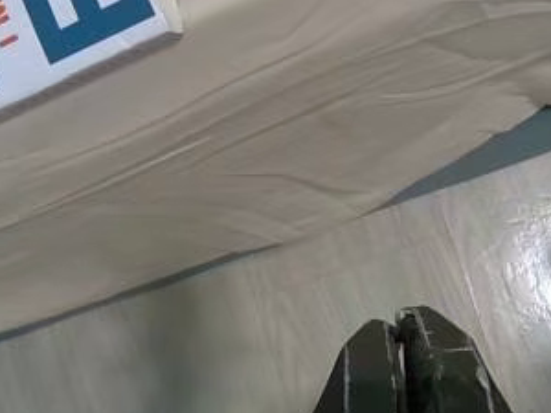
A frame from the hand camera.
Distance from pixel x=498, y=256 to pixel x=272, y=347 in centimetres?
22.2
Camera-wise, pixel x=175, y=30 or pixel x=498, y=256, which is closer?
pixel x=175, y=30
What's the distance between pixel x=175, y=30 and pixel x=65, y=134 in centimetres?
6.5
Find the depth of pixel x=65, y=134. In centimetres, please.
27.7
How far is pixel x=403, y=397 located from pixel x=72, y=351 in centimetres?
67.6
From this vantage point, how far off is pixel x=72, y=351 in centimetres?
71.4
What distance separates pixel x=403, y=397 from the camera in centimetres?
8.2
